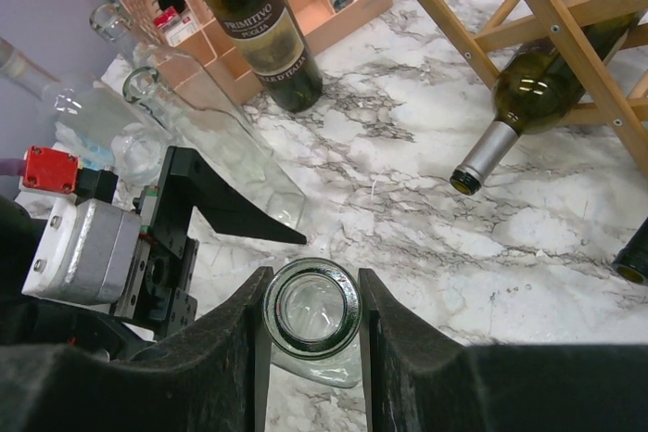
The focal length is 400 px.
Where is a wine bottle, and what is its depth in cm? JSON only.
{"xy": [258, 23], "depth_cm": 39.9}
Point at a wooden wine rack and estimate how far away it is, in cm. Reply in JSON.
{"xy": [621, 110], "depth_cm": 33.3}
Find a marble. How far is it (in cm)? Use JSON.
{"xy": [490, 260], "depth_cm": 42.1}
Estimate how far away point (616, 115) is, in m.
0.34
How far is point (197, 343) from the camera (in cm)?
8.0
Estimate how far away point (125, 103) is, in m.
0.52
